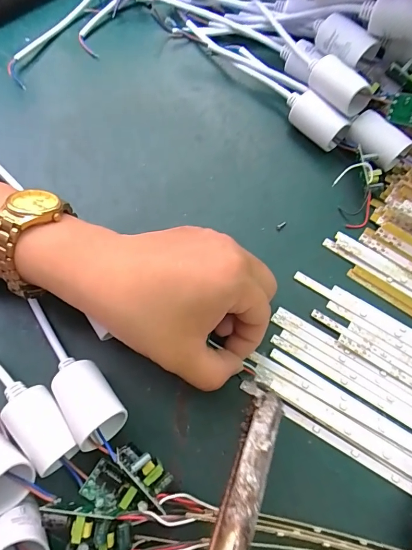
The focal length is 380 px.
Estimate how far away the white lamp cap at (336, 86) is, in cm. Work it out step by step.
Endpoints: (313, 64), (366, 107)
Actual size ≈ 5.0 cm
Size in the image = √((366 − 313)² + (107 − 64)²) = 68 px
Depth = focal length × actual size ÷ size in the image = 380 × 5.0 ÷ 68 = 27.9 cm
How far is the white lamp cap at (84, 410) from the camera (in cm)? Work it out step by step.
Endpoints: (60, 363), (110, 439)
Actual size ≈ 5.2 cm
Size in the image = √((110 − 60)² + (439 − 363)²) = 91 px
Depth = focal length × actual size ÷ size in the image = 380 × 5.2 ÷ 91 = 21.7 cm
